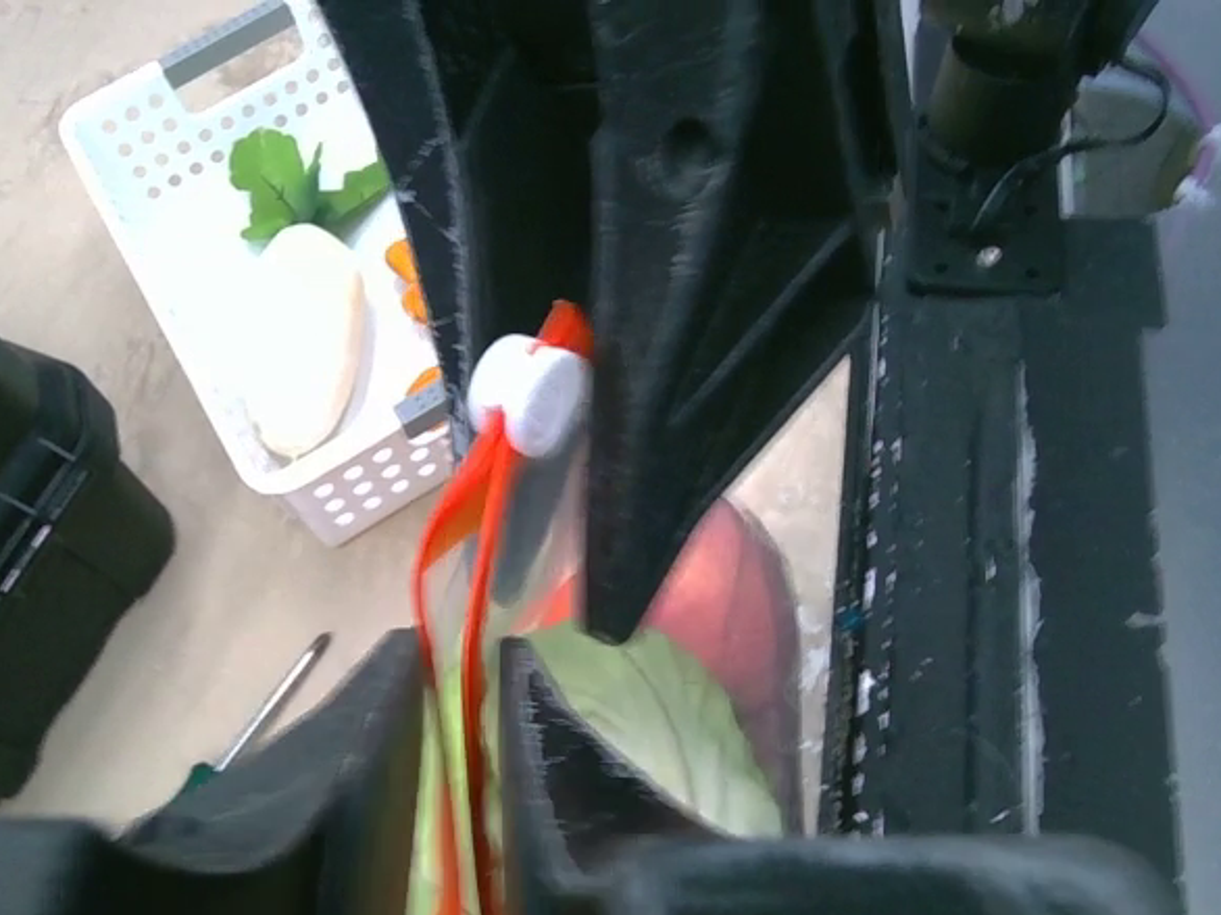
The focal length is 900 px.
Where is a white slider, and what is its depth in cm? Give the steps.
Location: (528, 380)
Opposite edges: (471, 376), (580, 416)
Span in the image = √((580 - 471)² + (416 - 376)²) = 116 px
True span ≈ 1.7 cm
Depth = focal length × true span / span in the image = 900 × 1.7 / 116 = 13.2 cm
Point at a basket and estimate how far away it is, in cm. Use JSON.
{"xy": [146, 146], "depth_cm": 51.6}
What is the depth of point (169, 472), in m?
0.47
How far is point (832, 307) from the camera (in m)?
0.15
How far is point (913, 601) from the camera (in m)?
0.38
